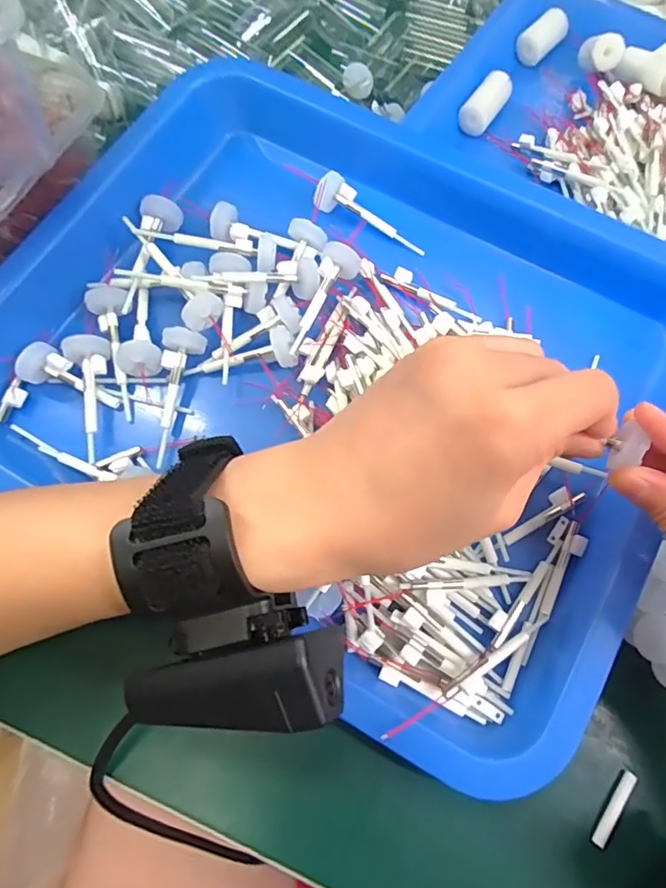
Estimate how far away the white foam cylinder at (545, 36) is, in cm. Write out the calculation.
Edge pixels: (517, 59), (565, 13)
Physical size ≈ 4.6 cm
Apparent size = √((565 - 517)² + (59 - 13)²) = 66 px
Focal length ≈ 520 px
Depth = focal length × physical size / apparent size = 520 × 4.6 / 66 = 36.2 cm
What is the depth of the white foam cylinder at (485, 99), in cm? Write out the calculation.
Edge pixels: (507, 73), (463, 132)
Physical size ≈ 4.7 cm
Apparent size = √((507 - 463)² + (132 - 73)²) = 74 px
Depth = focal length × physical size / apparent size = 520 × 4.7 / 74 = 33.0 cm
